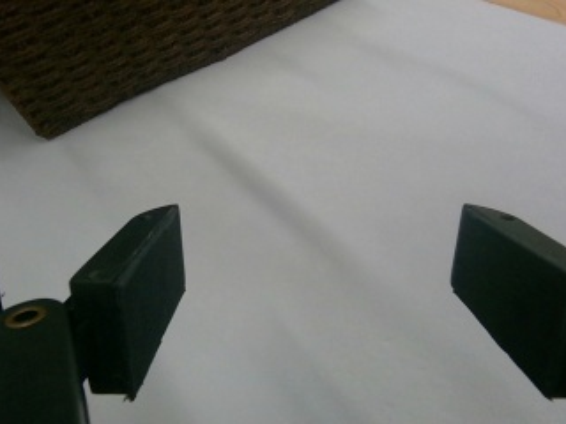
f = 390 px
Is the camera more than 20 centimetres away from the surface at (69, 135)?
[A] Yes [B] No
A
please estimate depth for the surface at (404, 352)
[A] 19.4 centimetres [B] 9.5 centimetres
A
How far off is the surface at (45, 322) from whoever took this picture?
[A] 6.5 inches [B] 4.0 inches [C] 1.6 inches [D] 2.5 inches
D
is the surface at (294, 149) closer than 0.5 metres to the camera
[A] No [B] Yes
B
